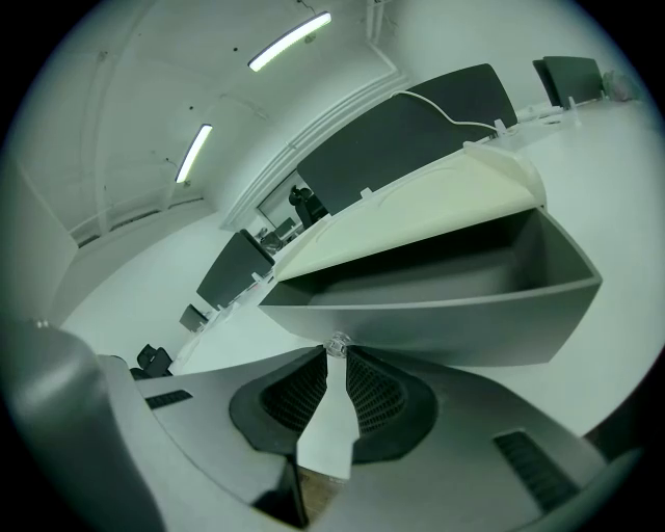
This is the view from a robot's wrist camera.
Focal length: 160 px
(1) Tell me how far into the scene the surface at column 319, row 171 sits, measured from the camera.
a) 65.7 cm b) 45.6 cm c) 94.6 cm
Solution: b
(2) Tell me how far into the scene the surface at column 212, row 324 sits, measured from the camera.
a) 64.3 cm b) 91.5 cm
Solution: b
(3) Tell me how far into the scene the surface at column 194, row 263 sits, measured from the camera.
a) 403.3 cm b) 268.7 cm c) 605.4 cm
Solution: b
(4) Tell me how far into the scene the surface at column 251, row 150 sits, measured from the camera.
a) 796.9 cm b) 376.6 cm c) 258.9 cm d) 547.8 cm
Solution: c
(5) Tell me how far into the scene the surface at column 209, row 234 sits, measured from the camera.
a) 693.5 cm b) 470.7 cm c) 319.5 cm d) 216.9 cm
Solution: c
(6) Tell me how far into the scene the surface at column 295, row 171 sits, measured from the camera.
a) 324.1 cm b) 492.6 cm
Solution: a
